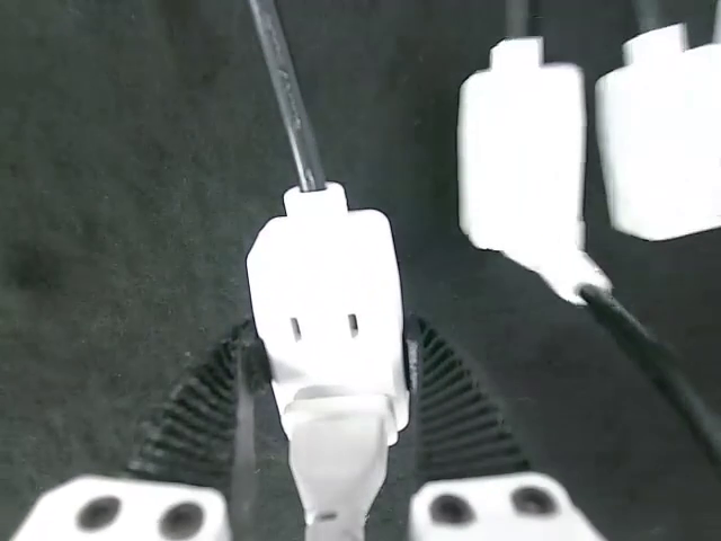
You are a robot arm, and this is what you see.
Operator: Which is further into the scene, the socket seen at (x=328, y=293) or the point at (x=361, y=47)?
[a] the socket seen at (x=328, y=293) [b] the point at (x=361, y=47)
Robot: [b] the point at (x=361, y=47)
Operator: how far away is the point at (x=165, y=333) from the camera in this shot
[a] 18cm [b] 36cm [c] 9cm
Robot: [a] 18cm
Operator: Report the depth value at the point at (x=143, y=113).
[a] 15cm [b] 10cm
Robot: [a] 15cm
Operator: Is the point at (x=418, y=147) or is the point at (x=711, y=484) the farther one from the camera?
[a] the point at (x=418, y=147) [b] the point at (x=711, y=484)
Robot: [b] the point at (x=711, y=484)
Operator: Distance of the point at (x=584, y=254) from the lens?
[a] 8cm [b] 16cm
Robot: [b] 16cm
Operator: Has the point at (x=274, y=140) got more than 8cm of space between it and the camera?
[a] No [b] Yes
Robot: [b] Yes
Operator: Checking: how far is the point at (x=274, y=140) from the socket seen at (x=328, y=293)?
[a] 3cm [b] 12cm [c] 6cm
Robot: [c] 6cm
